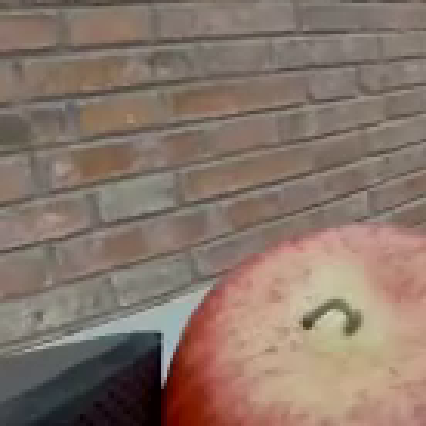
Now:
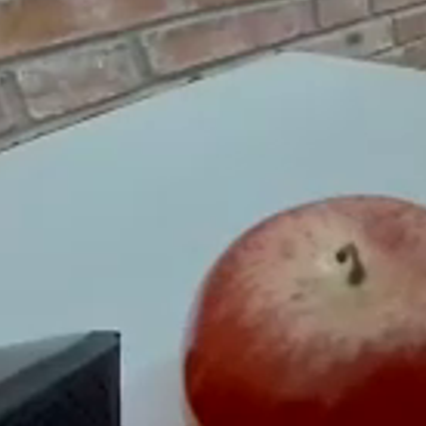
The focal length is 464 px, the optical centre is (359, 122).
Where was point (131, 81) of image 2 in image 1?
[184, 280]
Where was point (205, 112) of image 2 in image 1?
hidden
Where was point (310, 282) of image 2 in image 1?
moved
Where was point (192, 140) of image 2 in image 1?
hidden
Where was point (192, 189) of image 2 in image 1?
hidden
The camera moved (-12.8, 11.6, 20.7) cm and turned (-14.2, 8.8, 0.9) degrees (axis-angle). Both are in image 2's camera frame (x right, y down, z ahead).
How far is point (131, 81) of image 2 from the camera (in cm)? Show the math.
In image 1: (184, 280)
Lens distortion: too large to triangulate
Depth ~ 41.0 cm
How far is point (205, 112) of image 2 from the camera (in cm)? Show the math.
In image 1: hidden, so can't triangulate
Depth ~ 38.7 cm
